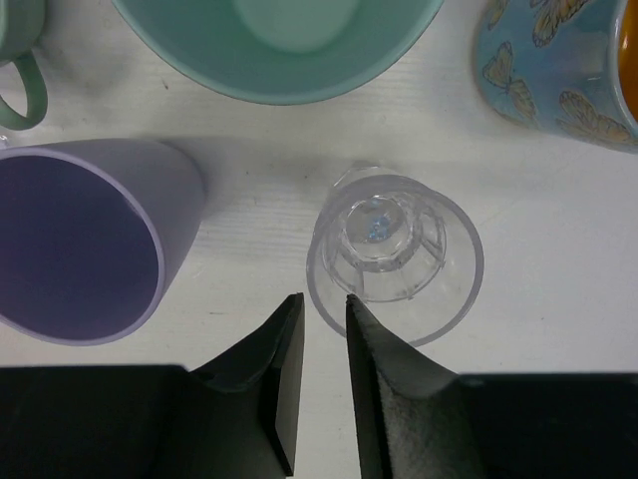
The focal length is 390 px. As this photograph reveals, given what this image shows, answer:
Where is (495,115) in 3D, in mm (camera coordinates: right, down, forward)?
(97, -75, 223)

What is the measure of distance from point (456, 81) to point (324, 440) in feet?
0.928

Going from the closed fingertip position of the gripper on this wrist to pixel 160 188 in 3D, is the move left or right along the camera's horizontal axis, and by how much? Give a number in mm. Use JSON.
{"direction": "left", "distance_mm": 65}

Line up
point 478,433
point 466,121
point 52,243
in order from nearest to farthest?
point 478,433 → point 52,243 → point 466,121

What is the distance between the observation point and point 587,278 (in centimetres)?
26.8

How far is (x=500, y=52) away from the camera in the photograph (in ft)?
0.573

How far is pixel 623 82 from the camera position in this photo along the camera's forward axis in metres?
0.115

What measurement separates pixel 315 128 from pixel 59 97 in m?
0.143

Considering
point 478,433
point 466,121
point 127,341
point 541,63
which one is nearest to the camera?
point 478,433

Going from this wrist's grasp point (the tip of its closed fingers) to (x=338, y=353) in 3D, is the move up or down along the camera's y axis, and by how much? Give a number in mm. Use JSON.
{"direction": "down", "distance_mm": 61}

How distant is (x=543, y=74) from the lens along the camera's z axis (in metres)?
0.146

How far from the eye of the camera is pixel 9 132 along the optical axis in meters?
0.221

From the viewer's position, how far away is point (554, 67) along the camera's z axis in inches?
5.41

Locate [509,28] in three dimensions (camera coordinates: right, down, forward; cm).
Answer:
(7.8, -9.2, 16.5)

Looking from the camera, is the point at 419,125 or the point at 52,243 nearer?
the point at 52,243

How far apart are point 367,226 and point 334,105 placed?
0.288 ft

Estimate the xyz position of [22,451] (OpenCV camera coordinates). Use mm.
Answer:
(-24, 16, 30)

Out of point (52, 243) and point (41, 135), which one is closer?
point (52, 243)

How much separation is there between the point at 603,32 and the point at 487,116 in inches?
4.41

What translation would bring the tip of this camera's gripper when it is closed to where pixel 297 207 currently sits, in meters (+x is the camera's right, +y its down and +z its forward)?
(-0.017, -0.042, 0.093)

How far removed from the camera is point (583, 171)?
23.8 cm

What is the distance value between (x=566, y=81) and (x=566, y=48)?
0.035ft

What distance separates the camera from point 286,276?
10.30 inches

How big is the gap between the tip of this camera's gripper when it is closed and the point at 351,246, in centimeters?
2.9

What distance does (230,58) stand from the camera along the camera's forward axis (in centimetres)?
14.2

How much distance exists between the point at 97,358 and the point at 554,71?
1.062ft

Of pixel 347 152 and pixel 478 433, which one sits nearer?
pixel 478 433
